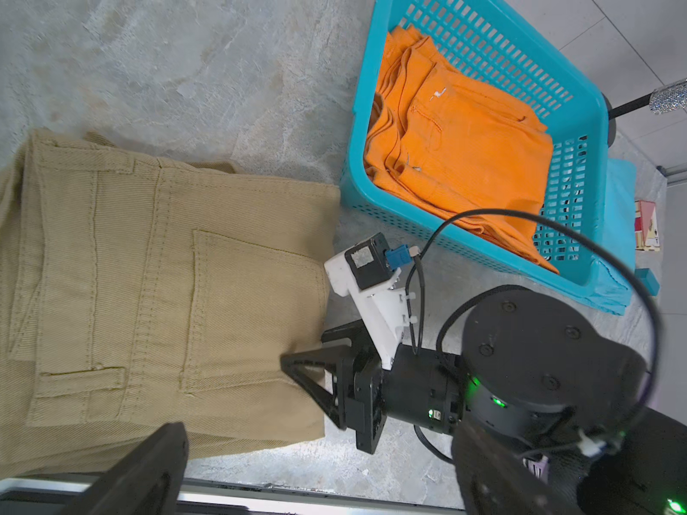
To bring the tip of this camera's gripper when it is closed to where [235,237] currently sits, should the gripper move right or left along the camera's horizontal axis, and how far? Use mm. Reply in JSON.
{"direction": "left", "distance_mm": 92}

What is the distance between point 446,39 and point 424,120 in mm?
104

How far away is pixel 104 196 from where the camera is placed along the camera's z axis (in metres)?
0.220

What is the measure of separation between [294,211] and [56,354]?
0.213m

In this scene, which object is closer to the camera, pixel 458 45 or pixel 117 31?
pixel 117 31

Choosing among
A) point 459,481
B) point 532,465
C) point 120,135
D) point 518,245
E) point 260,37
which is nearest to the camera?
point 459,481

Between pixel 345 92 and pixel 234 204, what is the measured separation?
0.198 m

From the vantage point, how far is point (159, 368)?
0.231 metres

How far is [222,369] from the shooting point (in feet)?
0.830

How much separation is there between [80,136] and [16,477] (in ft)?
0.814

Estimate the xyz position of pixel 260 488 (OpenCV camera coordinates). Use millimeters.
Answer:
(-81, 211, 274)

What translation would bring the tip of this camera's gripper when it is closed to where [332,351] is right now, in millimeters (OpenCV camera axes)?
(-4, 21, 142)

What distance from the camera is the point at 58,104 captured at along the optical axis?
0.225 metres

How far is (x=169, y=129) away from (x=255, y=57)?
119mm

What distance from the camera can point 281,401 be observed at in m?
0.280

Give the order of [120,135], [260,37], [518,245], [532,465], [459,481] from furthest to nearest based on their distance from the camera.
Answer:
[518,245] > [260,37] > [120,135] > [532,465] > [459,481]

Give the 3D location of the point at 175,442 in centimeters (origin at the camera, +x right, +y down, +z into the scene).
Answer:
(-4.8, 4.9, 7.8)

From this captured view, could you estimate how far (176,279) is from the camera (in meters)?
0.239

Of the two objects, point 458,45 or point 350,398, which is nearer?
point 350,398

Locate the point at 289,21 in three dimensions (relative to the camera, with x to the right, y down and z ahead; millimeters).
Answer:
(-62, -247, 323)

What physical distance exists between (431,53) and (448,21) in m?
0.034

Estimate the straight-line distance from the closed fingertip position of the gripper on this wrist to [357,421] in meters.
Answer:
0.140

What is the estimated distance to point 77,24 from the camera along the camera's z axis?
236 millimetres

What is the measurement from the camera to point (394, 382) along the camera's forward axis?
21.9cm

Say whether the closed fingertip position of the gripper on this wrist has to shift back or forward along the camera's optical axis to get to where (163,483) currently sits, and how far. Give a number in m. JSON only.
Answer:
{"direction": "back", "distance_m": 0.022}

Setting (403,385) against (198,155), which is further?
(198,155)

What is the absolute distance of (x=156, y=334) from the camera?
230mm
